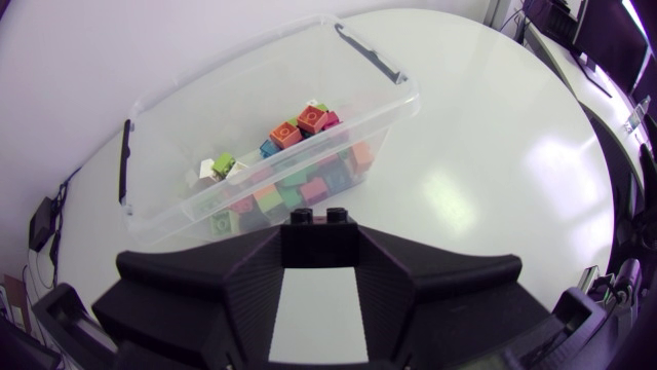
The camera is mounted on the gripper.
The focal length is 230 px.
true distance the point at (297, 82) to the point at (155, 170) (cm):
22.0
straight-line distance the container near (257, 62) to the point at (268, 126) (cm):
11.0
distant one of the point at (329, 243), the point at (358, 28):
point at (358, 28)
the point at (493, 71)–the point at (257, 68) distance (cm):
55.7
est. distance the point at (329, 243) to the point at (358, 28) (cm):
60.5
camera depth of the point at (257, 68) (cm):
27.1
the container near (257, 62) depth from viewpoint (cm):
26.5
